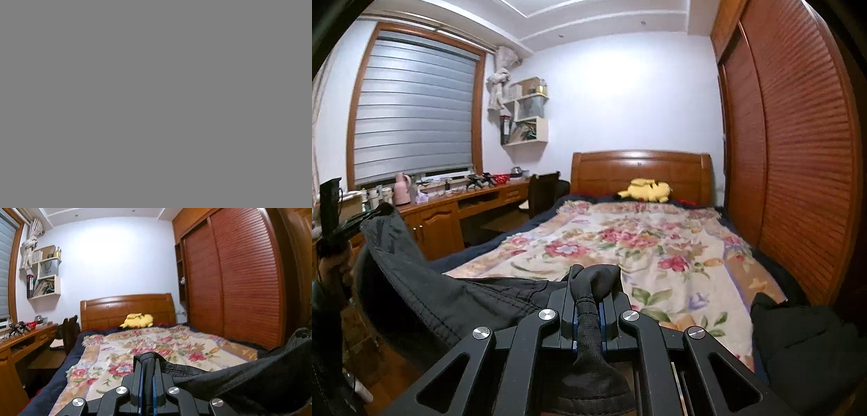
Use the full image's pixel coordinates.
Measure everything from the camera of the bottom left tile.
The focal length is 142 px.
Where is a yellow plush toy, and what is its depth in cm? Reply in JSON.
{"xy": [139, 320], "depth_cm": 186.0}
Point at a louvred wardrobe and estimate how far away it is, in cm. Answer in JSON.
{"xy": [243, 277], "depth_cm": 91.9}
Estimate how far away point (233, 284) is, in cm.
105.3
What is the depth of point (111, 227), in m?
1.856
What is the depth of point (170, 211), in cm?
178.0
